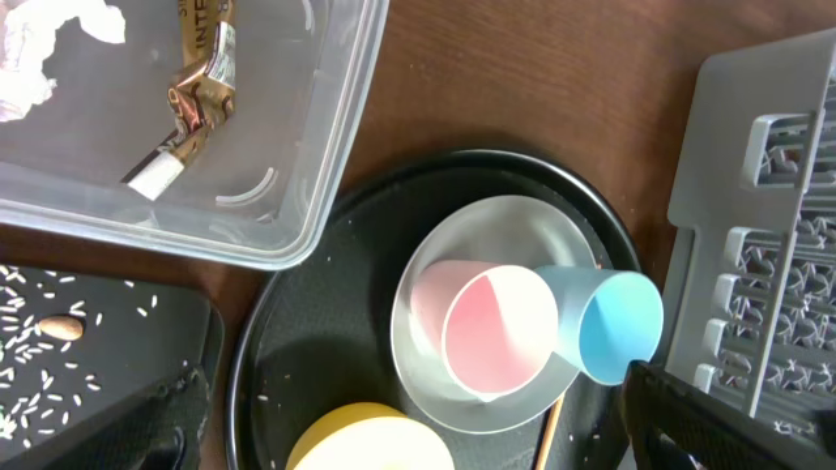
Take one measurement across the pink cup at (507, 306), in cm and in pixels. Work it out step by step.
Actual size ≈ 7.7 cm
Opposite edges: (436, 350), (547, 283)
Size in the image = √((547 − 436)² + (350 − 283)²) = 130 px
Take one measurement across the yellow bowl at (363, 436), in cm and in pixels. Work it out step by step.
Actual size ≈ 9.1 cm
Opposite edges: (302, 436), (438, 436)
Size in the image = 438 − 302 = 136 px
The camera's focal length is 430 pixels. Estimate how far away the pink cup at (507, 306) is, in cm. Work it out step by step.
Distance from the camera = focal length × actual size ÷ size in the image = 430 × 7.7 ÷ 130 = 25.5 cm
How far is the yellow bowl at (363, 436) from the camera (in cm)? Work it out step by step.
Distance from the camera = focal length × actual size ÷ size in the image = 430 × 9.1 ÷ 136 = 28.8 cm
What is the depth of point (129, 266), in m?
0.250
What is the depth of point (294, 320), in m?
0.287
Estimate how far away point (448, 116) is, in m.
0.319
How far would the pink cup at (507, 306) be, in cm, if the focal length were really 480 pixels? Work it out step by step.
Distance from the camera = focal length × actual size ÷ size in the image = 480 × 7.7 ÷ 130 = 28.4 cm
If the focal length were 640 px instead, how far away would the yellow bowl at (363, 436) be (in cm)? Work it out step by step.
Distance from the camera = focal length × actual size ÷ size in the image = 640 × 9.1 ÷ 136 = 42.8 cm
